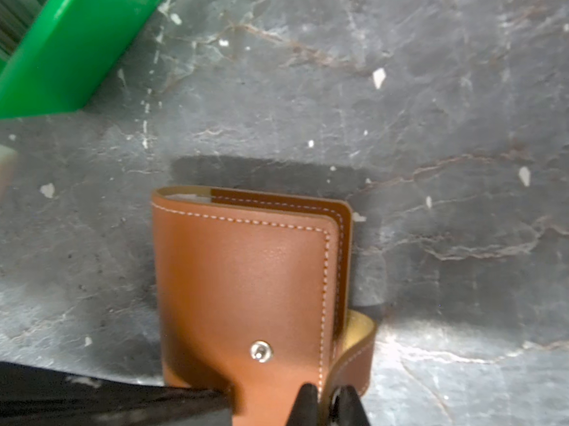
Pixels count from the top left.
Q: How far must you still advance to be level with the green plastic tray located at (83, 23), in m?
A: 0.057 metres
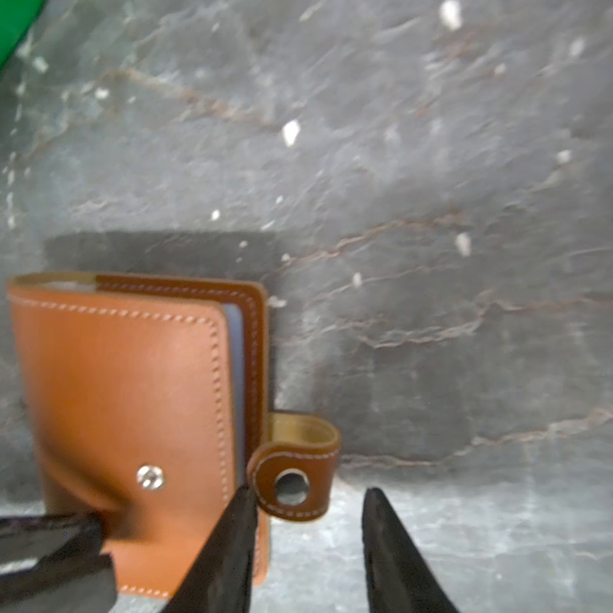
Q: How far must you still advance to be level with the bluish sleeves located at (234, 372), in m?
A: 0.015 metres
